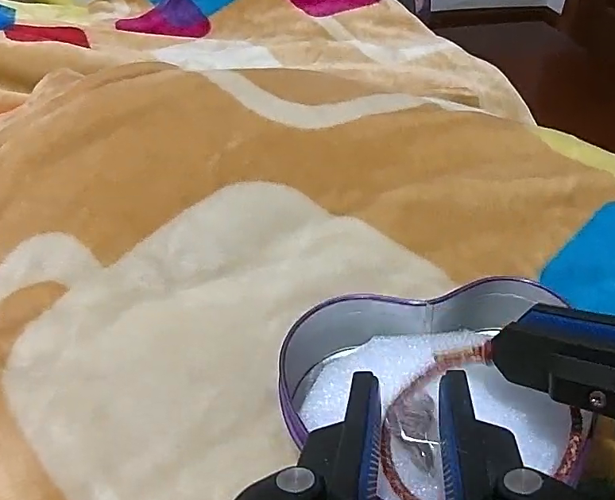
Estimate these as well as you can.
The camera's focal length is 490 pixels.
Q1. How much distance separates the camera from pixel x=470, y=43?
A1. 1661 millimetres

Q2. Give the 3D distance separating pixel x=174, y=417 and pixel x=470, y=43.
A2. 1836 millimetres

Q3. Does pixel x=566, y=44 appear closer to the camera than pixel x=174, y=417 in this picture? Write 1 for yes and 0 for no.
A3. 0

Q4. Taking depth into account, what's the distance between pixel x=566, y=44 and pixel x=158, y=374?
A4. 2156 millimetres

